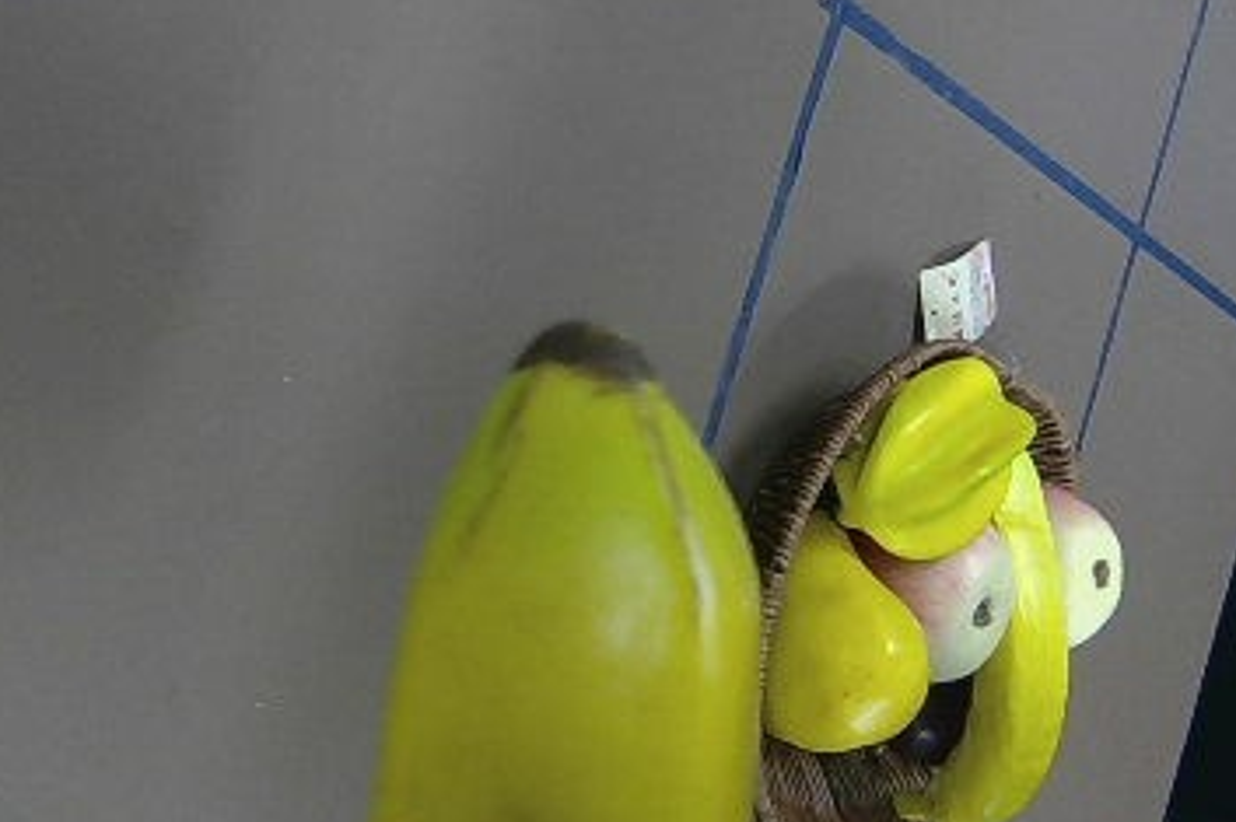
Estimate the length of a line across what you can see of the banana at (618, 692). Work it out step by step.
Actual span ~ 3.2 cm
Opposite edges: (395, 665), (757, 710)
Apparent span = sqrt((757 - 395)**2 + (710 - 665)**2) = 365 px
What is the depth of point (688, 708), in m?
0.130
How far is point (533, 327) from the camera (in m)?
0.542
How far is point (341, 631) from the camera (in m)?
0.498
